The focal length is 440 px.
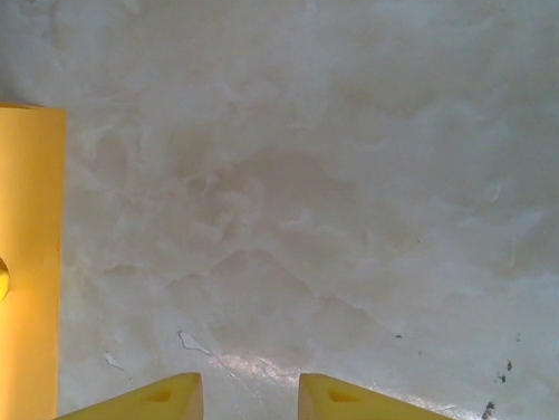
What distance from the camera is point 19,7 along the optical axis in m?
0.217

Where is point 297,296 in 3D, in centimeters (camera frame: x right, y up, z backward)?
(0.6, -3.2, -16.2)

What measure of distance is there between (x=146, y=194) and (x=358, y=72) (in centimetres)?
10.2

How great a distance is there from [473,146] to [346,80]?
4.5 cm

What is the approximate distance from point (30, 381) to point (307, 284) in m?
0.185

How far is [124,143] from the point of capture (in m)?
0.193

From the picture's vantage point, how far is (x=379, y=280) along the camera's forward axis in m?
0.148

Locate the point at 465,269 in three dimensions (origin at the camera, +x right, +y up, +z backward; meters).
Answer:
(0.057, -0.018, -0.137)

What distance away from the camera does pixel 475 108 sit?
0.133 metres

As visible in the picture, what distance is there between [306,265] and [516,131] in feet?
0.253

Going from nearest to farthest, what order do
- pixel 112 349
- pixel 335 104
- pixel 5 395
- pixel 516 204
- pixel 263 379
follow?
pixel 516 204, pixel 335 104, pixel 263 379, pixel 112 349, pixel 5 395

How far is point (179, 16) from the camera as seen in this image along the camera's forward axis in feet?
0.574

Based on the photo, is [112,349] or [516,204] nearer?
[516,204]

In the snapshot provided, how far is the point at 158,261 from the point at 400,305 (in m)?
0.103

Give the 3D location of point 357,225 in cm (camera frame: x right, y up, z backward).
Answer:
(2.6, -0.5, -15.0)

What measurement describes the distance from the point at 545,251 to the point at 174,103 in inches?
5.51

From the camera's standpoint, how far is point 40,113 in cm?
21.0

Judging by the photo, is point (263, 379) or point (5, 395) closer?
point (263, 379)

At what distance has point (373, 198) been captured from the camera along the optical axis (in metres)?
0.147

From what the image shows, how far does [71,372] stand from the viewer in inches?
8.76

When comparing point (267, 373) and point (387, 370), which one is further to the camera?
point (267, 373)

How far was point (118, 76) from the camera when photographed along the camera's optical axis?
19.1 centimetres

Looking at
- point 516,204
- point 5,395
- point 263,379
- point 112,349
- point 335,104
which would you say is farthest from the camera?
point 5,395
